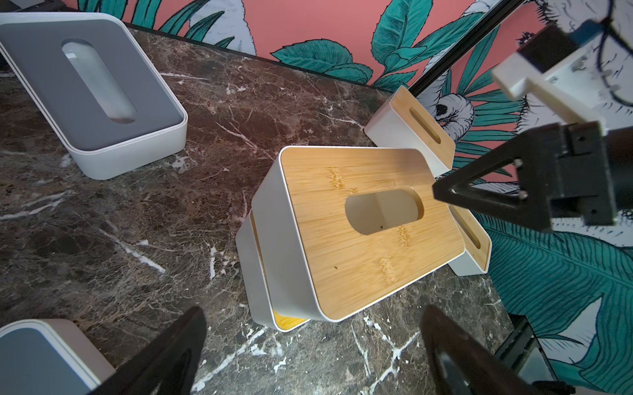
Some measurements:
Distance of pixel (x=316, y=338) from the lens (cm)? 31.9
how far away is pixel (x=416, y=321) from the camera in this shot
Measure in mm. 419
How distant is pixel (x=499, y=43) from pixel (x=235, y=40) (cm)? 70.0
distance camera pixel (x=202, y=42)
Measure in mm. 459
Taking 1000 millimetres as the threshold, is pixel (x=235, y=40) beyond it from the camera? no
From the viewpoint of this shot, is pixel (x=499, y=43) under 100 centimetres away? yes
